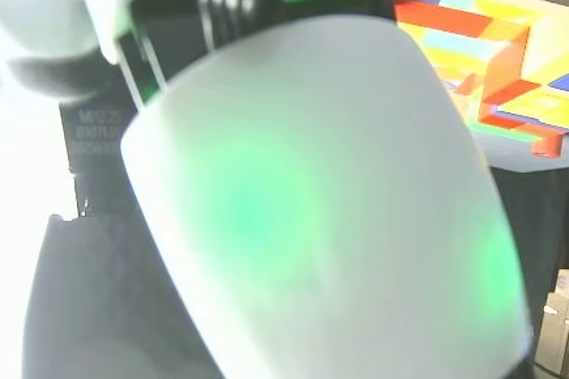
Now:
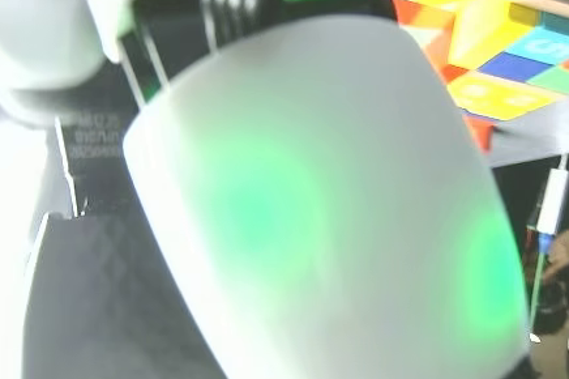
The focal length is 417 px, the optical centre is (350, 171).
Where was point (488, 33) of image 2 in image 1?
[562, 52]
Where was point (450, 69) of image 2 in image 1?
[520, 84]
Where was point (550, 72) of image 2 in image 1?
out of view
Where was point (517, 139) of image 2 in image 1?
out of view
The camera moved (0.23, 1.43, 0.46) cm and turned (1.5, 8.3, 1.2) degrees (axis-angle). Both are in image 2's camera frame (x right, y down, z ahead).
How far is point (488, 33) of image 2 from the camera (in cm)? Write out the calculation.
In image 1: (562, 52)
Lens distortion: small
Corrected for the turn = (562, 52) rotated by (-1.5, -8.3, -1.2) degrees = (487, 67)
Parallax in y = 67 - 33 = 34 px
Pixels from centre = 67 - 171 = -104 px
Depth = (focal length · move down - pixels from centre · move ahead) / parallax = (417 · 1.43 - (-104) · 0.46) / 34 = (596.31 - (-47.84)) / 34 = 644.15 / 34 = 18.9 cm
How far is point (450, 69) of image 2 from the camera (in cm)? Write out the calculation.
In image 1: (520, 84)
Lens distortion: small
Corrected for the turn = (520, 84) rotated by (-1.5, -8.3, -1.2) degrees = (451, 96)
Parallax in y = 96 - 69 = 27 px
Pixels from centre = 96 - 171 = -75 px
Depth = (focal length · move down - pixels from centre · move ahead) / parallax = (417 · 1.43 - (-75) · 0.46) / 27 = (596.31 - (-34.5)) / 27 = 630.81 / 27 = 23.4 cm
